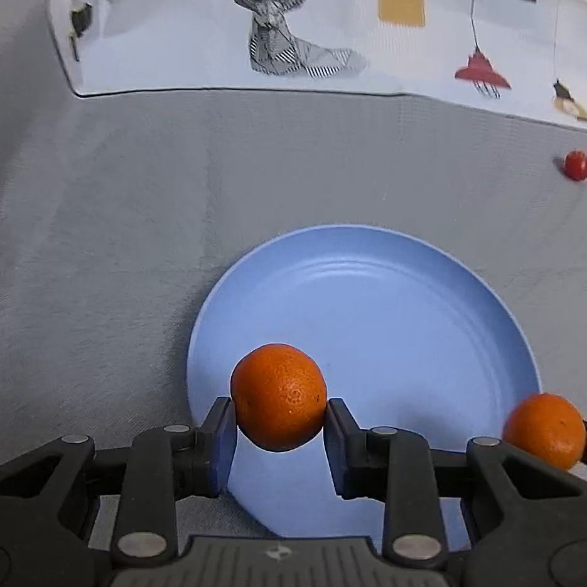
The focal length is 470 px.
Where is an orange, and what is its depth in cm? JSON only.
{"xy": [277, 385], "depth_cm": 14.1}
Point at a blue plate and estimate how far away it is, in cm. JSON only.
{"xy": [406, 334], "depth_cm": 26.5}
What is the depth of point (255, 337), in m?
0.250
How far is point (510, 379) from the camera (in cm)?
24.9
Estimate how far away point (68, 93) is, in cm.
35.4
